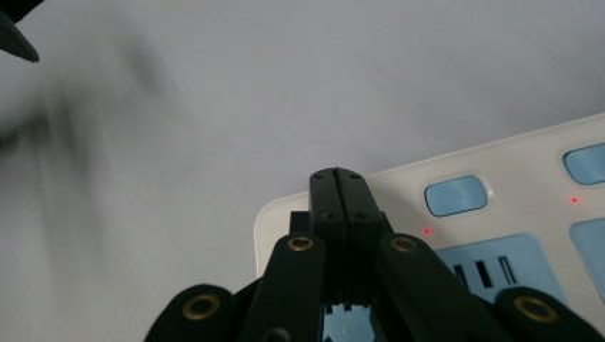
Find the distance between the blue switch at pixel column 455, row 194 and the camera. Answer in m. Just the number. 0.100
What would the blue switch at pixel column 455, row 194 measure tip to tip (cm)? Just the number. 1.8
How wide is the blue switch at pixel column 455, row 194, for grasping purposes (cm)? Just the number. 1.1
